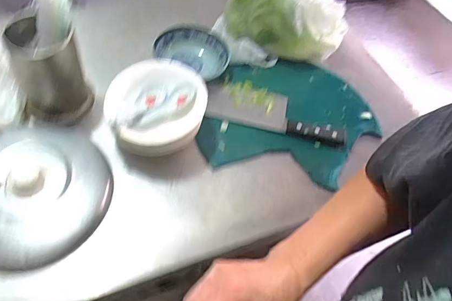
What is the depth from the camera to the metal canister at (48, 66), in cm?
58.9
